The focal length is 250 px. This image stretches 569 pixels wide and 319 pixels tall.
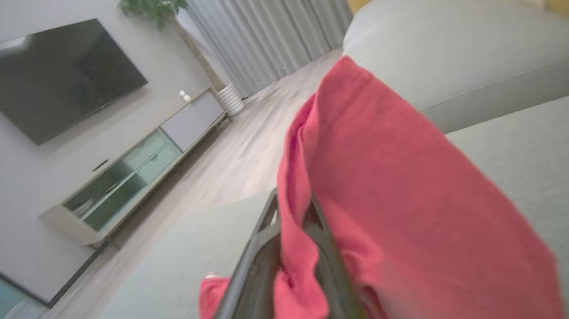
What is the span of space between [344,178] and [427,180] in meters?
0.039

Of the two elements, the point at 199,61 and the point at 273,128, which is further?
the point at 199,61

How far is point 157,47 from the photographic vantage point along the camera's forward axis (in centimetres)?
304.5

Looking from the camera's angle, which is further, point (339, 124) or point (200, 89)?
point (200, 89)

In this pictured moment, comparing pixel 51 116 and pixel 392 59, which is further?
pixel 51 116

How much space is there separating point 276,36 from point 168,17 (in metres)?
1.384

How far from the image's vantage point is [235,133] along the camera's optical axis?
265.8cm

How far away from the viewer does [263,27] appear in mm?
3595

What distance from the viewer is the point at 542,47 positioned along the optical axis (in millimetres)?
402

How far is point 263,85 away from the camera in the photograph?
13.442ft

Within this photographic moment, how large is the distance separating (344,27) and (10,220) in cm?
376.0

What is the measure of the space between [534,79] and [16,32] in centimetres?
302.8

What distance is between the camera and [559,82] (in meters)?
0.375

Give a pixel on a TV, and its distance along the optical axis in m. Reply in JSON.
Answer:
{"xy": [49, 77], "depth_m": 1.957}

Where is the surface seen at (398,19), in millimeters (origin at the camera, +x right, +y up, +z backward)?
(458, 563, -1018)

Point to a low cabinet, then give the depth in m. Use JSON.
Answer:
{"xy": [131, 183], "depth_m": 2.024}

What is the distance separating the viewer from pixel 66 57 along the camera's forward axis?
6.905ft

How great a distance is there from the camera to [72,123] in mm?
1998

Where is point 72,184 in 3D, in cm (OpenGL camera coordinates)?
(-163.6, -19.4, -192.0)
